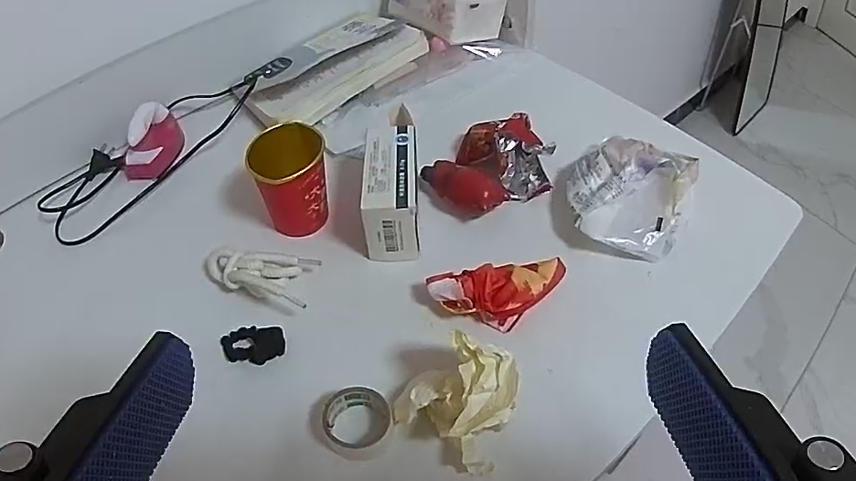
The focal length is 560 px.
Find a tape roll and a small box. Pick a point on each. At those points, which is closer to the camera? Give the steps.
Tape roll: at (357, 422), depth: about 35.0 cm
Small box: at (390, 191), depth: about 42.6 cm
Depths: 35.0 < 42.6
Closer: tape roll
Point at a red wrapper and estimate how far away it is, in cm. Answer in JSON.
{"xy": [498, 287], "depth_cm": 39.7}
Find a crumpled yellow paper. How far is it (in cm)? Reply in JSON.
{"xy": [466, 397], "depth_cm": 30.4}
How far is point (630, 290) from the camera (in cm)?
41.4
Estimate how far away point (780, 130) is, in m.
1.720
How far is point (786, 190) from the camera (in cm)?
148.8
